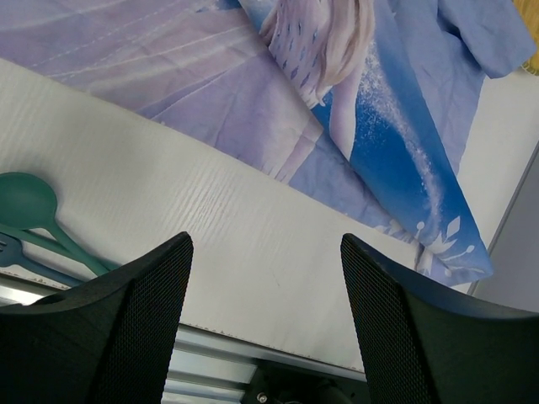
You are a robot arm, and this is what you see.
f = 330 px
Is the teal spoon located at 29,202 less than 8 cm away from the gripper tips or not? no
